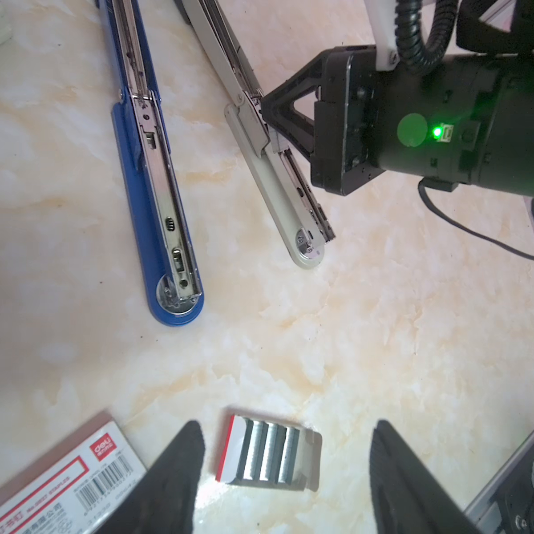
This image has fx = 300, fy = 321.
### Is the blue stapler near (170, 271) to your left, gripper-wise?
Yes.

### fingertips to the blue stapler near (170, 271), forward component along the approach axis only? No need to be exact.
The gripper's remaining advance to be level with the blue stapler near (170, 271) is 0.11 meters.

